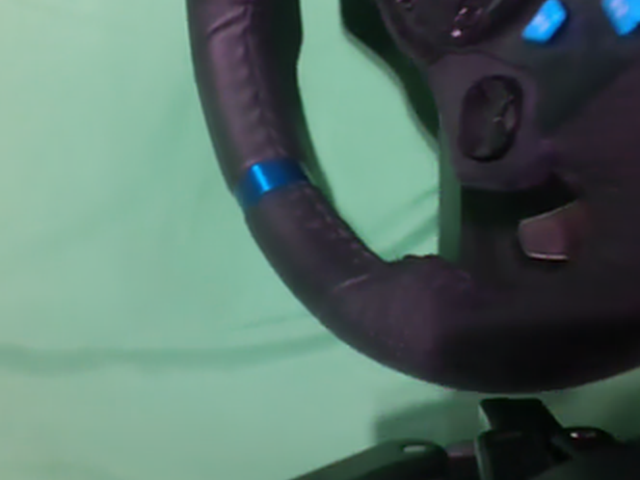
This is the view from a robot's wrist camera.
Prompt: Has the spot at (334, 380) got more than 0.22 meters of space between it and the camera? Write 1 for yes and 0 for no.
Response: 1

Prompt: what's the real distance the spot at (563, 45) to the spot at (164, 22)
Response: 0.244 meters

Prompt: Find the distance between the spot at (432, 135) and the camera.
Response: 0.421 meters

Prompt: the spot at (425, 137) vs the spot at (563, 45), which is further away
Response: the spot at (425, 137)

